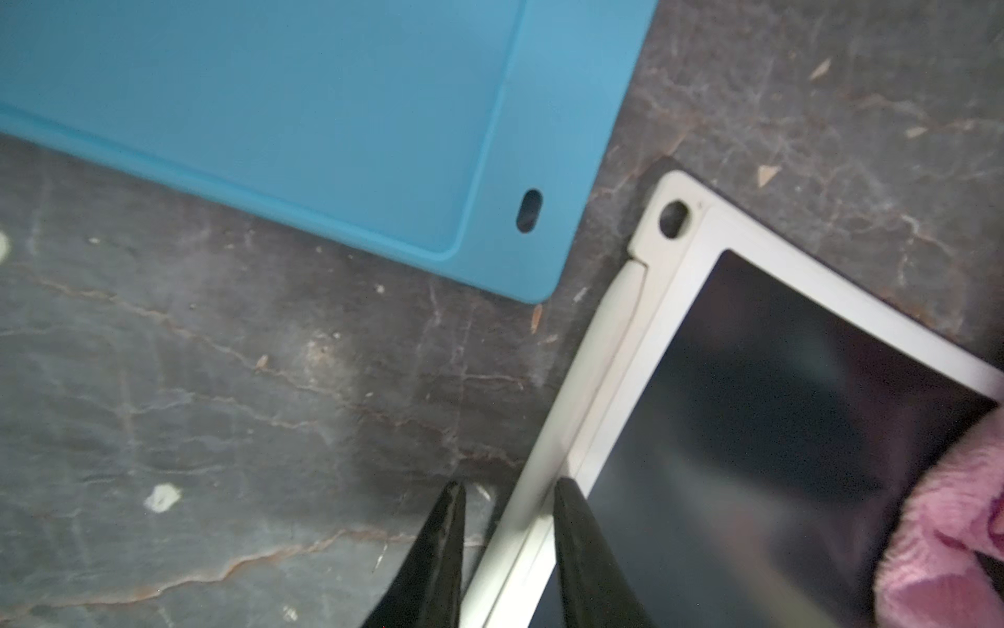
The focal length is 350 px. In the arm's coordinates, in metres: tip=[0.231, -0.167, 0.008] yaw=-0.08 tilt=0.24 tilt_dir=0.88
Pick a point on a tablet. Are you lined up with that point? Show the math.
Tablet: pixel (758, 408)
Where the gripper would land: (505, 505)
Offset right in the picture ≈ 0.067 m
Offset up in the picture ≈ 0.024 m
Picture right, in the arm's axes = (cos(yaw), sin(yaw)) = (cos(-0.08), sin(-0.08)) = (0.997, -0.080)
Picture up, in the arm's axes = (-sin(yaw), cos(yaw)) = (0.080, 0.997)
Move = offset right · picture right + offset up · picture up = 0.067 · (0.997, -0.080) + 0.024 · (0.080, 0.997) = (0.069, 0.019) m
Target = tip + move = (0.231, -0.167) + (0.069, 0.019) = (0.300, -0.148) m
Length of the move = √(0.069² + 0.019²) = 0.072 m
Lined up (within 0.02 m)? 0.072 ≥ 0.02, so no
